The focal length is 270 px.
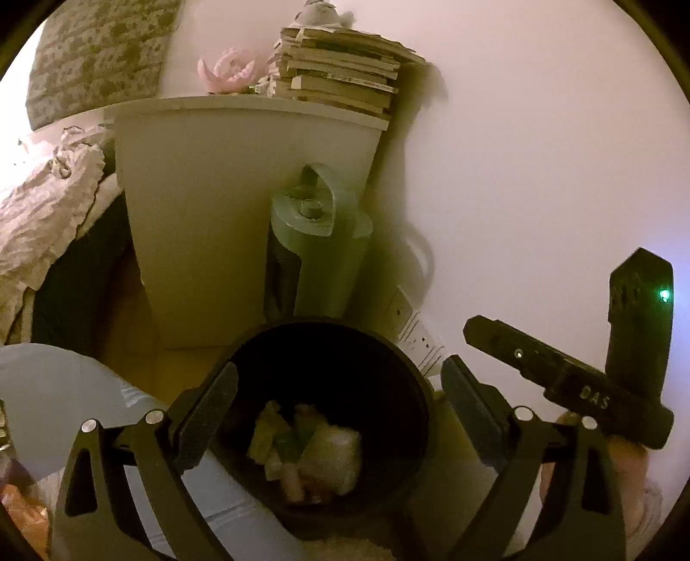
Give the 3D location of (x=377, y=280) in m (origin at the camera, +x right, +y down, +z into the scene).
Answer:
(0.093, -0.019, 0.645)

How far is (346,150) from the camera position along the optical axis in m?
0.526

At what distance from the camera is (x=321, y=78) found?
1.341 feet

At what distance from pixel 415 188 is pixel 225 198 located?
15.59 inches

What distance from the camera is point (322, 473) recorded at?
0.387 m

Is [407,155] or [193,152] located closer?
[193,152]

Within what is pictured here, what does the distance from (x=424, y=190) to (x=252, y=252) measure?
417mm

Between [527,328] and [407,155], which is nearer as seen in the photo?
[527,328]

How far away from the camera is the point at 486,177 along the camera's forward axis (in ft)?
1.125

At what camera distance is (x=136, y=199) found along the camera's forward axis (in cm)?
42.2

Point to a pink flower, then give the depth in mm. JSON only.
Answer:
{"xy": [229, 71], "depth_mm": 557}

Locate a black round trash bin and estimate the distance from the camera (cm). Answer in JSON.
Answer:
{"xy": [401, 379], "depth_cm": 35.1}

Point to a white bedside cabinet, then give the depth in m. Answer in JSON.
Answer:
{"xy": [223, 207], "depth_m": 0.517}

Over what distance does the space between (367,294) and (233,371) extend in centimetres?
59.4

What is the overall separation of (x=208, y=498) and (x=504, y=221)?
463 mm

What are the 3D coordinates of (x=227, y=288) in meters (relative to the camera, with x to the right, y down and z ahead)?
(-0.299, -0.001, 0.670)

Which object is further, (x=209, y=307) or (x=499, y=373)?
(x=209, y=307)

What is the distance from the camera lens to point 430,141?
442mm

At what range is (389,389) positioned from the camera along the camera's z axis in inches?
14.84

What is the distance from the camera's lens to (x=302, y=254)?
1.407 ft

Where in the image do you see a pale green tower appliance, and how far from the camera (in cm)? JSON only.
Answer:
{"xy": [318, 250], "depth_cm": 42.4}

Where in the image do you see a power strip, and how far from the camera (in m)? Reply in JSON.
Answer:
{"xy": [416, 332], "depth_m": 0.508}

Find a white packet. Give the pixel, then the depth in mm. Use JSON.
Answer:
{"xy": [328, 457], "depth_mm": 408}
